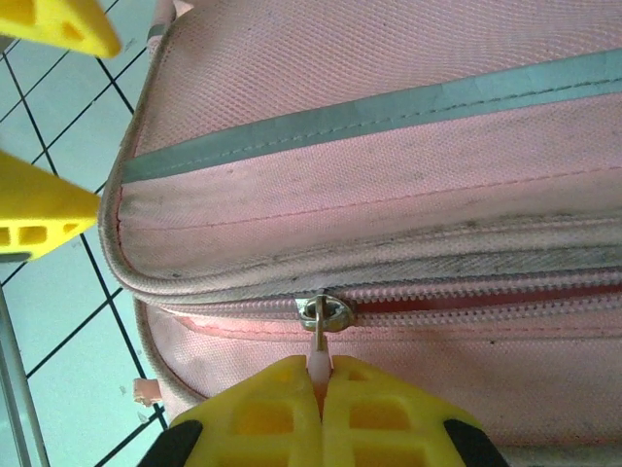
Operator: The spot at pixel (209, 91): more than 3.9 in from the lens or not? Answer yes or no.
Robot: yes
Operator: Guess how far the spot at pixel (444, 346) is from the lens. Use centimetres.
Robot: roughly 10.2 cm
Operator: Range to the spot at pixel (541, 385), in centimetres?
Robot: roughly 9.9 cm
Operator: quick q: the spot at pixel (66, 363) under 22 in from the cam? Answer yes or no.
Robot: yes
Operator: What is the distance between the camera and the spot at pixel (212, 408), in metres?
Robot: roughly 0.068 m
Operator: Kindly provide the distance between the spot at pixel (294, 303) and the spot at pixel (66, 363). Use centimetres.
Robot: roughly 28.0 cm
